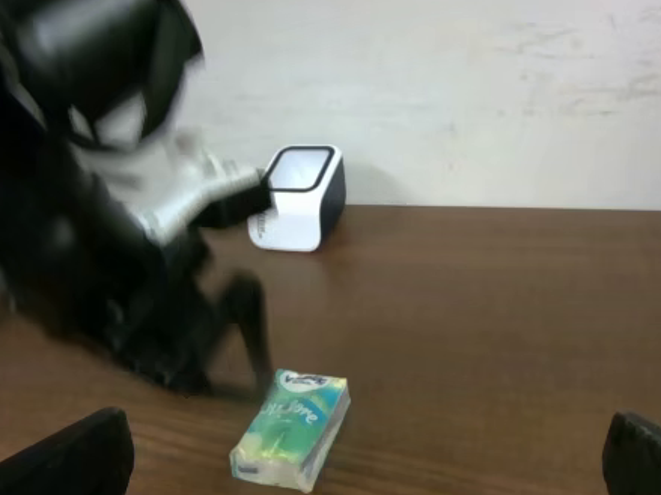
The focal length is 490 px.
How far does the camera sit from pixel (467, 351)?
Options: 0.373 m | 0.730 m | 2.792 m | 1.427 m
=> 0.373 m
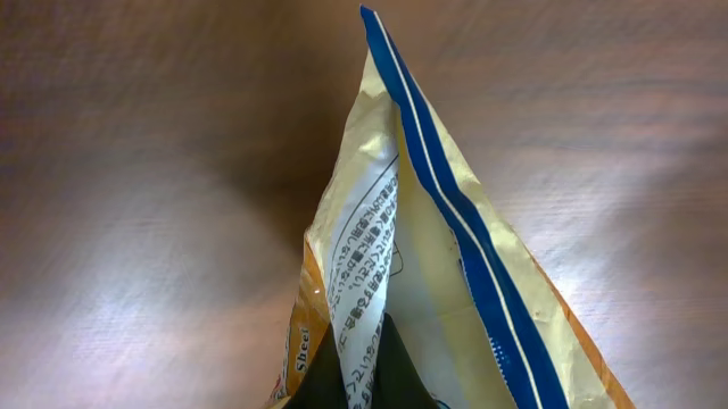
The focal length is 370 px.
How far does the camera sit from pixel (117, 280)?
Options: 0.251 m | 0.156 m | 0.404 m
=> 0.156 m
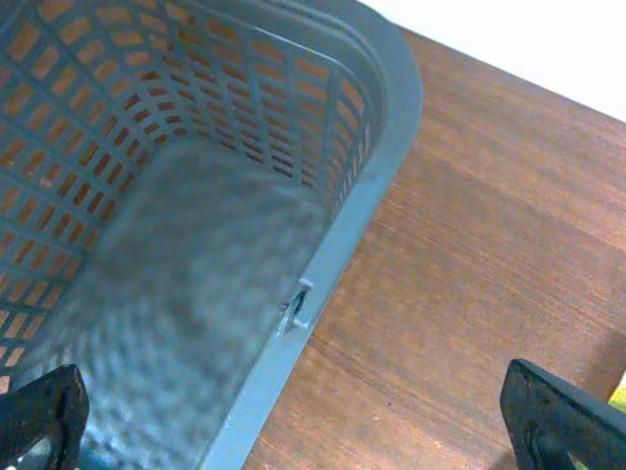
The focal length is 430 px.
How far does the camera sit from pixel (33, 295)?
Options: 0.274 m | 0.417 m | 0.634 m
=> 0.417 m
